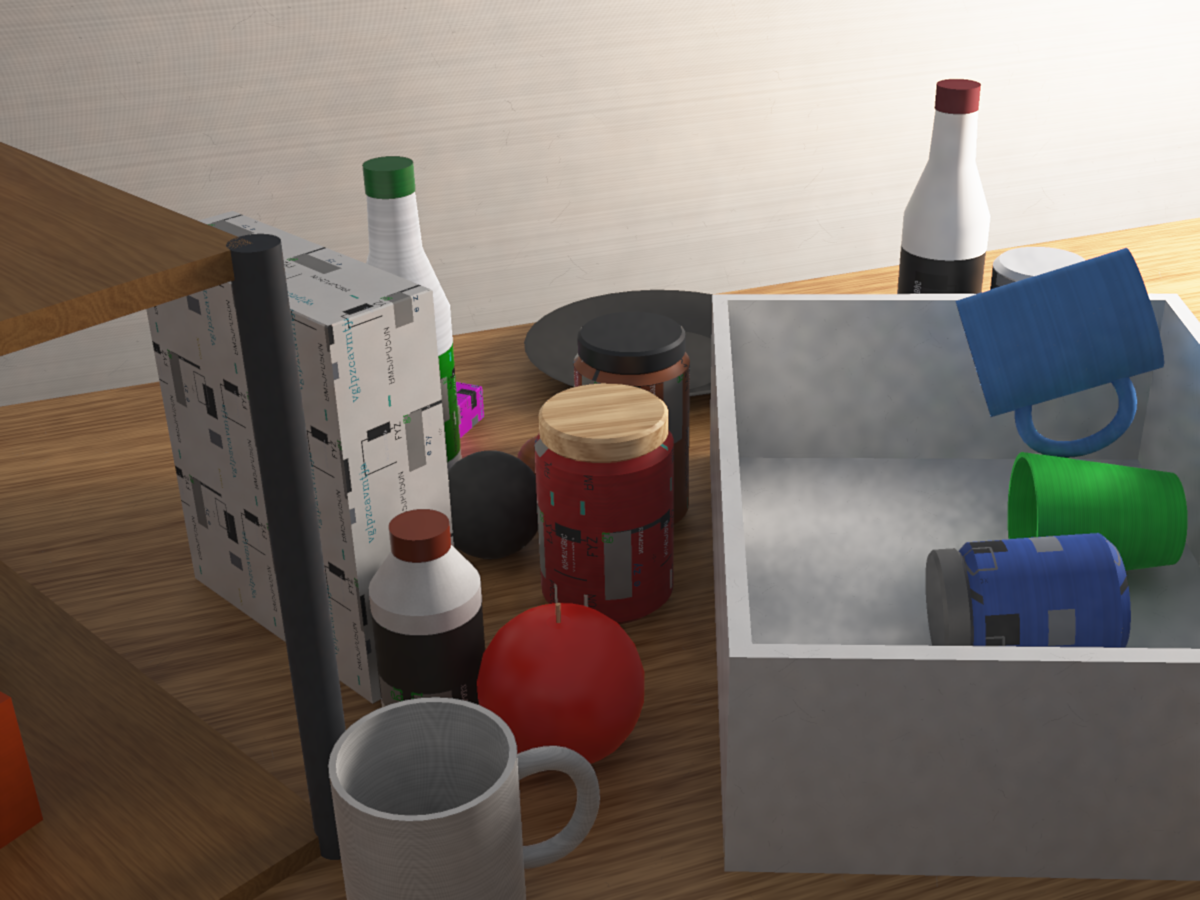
(1) Determine the physical width of the mug near (x=1064, y=343).
(a) 10.1 centimetres
(b) 4.8 centimetres
(c) 6.9 centimetres
(d) 14.7 centimetres
Solution: (a)
(2) What's the straight distance from the mug near (x=1064, y=343) over to the jar near (x=606, y=500)?
(a) 27.6 centimetres
(b) 56.4 centimetres
Solution: (a)
(3) What's the distance to the mug near (x=1064, y=343) from the camera position?
(a) 8.3 centimetres
(b) 17.8 centimetres
(c) 38.3 centimetres
(d) 82.4 centimetres
Solution: (d)
